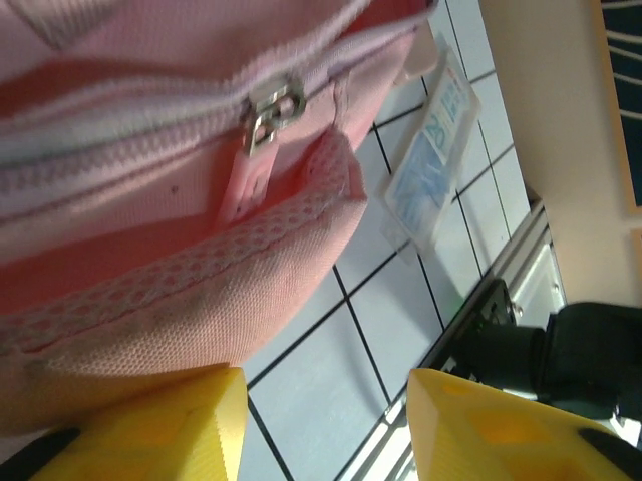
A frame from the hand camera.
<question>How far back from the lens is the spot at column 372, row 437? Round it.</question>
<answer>30 centimetres</answer>
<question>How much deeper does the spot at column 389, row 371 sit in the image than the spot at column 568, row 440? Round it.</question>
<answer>25 centimetres</answer>
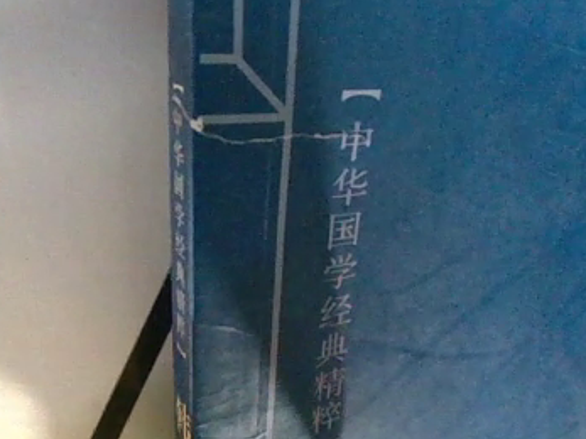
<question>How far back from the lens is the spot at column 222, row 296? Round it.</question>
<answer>7 centimetres</answer>
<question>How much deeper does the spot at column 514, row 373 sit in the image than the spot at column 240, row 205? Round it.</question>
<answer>3 centimetres</answer>
